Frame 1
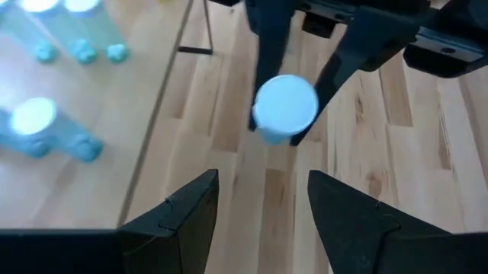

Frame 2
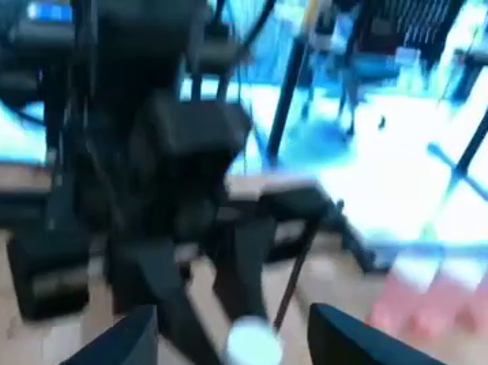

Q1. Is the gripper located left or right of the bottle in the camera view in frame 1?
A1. Right.

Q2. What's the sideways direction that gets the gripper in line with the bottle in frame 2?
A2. Right.

